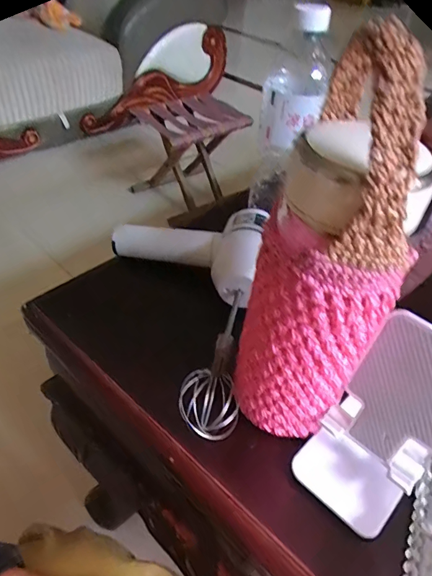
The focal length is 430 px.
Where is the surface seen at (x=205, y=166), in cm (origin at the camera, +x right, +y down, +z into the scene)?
(-4.0, -46.4, 164.4)

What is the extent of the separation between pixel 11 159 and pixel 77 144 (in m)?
0.32

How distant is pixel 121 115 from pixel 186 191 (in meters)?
0.58

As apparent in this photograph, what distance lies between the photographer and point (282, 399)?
28.2cm

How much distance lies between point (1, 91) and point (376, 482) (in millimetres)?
1666

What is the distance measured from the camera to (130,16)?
177.9 cm

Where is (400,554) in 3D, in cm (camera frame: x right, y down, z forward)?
(11.3, 16.3, 26.0)

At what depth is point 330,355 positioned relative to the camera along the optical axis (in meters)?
0.25

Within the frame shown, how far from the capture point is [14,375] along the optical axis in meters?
1.34

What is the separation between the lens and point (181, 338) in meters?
0.51

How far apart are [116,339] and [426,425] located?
0.33m

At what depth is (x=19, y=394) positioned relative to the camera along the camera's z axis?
4.492 feet

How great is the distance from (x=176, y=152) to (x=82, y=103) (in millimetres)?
649

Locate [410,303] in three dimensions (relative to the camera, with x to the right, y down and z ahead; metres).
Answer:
(0.283, 0.023, 0.624)

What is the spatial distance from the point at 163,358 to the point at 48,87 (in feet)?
4.99

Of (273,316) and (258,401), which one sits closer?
(273,316)

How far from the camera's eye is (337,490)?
0.28m

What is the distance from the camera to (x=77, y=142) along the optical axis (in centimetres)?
206.2

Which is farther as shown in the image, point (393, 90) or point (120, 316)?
point (120, 316)

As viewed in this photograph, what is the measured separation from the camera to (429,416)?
0.831ft

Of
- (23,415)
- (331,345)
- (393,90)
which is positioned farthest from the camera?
(23,415)

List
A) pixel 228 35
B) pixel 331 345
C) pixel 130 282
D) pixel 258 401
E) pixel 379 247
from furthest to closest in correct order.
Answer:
pixel 228 35, pixel 130 282, pixel 258 401, pixel 331 345, pixel 379 247
